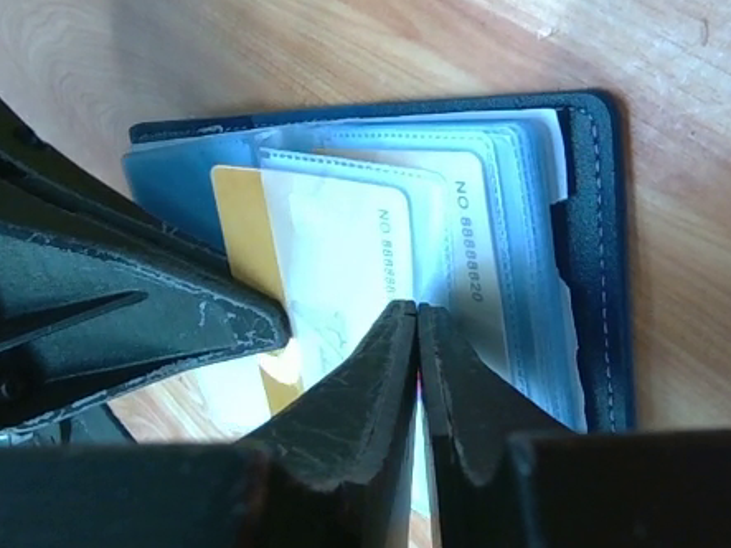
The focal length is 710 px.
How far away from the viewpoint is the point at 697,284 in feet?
0.377

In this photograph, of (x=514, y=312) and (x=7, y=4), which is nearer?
(x=514, y=312)

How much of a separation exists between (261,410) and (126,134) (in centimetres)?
10.6

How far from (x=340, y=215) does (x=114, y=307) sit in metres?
0.065

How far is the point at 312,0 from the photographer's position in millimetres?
159

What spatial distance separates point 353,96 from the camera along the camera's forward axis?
0.161m

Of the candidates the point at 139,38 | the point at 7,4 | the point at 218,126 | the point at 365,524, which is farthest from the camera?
the point at 7,4

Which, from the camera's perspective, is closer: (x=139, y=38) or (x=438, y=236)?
(x=438, y=236)

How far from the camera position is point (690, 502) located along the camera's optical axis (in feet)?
0.103

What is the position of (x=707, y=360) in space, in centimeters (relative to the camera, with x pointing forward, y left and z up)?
(11.9, -5.9, -1.5)

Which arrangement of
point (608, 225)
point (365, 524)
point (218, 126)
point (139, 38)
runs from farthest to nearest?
1. point (139, 38)
2. point (218, 126)
3. point (608, 225)
4. point (365, 524)

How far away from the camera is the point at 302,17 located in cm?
16.4

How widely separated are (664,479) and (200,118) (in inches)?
7.81

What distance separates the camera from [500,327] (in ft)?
0.448

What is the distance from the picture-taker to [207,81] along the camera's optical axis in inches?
8.01

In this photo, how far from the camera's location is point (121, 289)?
0.586ft

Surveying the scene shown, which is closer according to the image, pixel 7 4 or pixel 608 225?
pixel 608 225

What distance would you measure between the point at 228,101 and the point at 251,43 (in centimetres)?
2.2

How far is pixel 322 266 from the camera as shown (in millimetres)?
166

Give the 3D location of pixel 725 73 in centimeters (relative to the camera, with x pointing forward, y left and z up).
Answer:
(9.9, -5.4, 3.0)

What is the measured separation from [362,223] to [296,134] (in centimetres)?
2.8

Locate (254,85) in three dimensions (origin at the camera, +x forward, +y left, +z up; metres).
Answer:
(0.187, 0.029, 0.050)
